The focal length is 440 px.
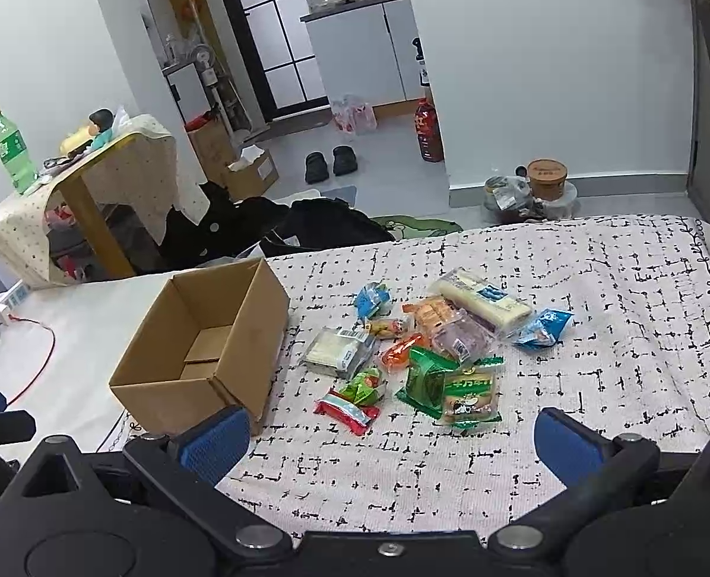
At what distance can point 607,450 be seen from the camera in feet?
0.27

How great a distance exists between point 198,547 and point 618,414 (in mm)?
385

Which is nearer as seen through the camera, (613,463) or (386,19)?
(613,463)

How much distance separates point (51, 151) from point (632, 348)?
7.289 ft

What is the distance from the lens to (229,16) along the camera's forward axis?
279.4cm

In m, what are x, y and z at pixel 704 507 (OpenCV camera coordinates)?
(0.055, 0.035, 0.048)

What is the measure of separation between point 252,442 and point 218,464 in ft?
1.21

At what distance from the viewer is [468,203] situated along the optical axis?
1.58 m

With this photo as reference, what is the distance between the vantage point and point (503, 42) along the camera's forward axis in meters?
1.22

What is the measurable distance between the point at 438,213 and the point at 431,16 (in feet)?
2.34

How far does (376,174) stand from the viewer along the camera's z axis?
1997 mm

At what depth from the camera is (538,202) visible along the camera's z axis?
4.356 ft

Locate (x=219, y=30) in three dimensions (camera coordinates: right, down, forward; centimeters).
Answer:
(-106.3, -196.3, 287.0)

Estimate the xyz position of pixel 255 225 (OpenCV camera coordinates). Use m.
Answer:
(-0.382, -0.242, 1.666)

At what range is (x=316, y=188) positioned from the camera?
205.8cm

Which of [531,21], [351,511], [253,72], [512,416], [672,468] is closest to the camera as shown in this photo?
[672,468]

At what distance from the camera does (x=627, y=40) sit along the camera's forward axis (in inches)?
41.41

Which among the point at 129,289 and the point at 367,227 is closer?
the point at 129,289

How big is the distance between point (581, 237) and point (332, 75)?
2.43 meters

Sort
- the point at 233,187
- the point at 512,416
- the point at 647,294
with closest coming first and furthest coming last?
the point at 512,416
the point at 647,294
the point at 233,187

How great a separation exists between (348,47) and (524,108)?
4.851 feet

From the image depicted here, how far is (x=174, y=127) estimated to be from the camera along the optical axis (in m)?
1.80

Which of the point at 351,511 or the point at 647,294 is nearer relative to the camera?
the point at 351,511
